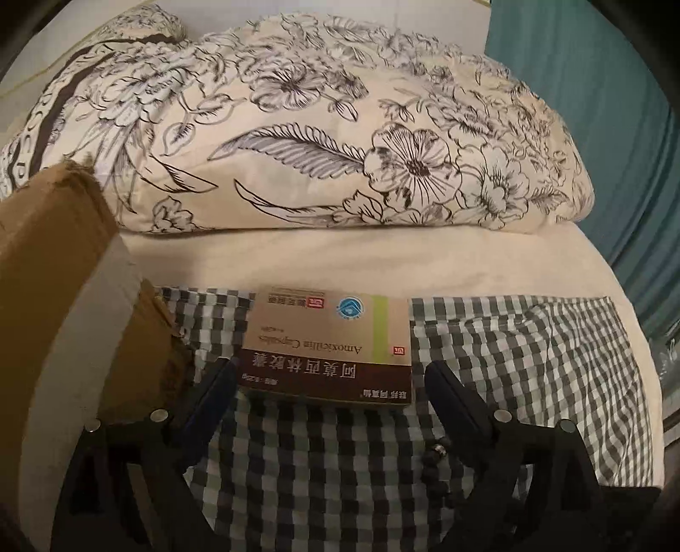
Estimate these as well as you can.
By my estimate, the amoxicillin carton near (326, 344) is 0.153 metres from the camera.
Tip to tip, the amoxicillin carton near (326, 344) measures about 0.102 metres.
Straight-line distance, the floral pillow near (340, 141) to the checked cloth near (530, 360): 0.248 metres.
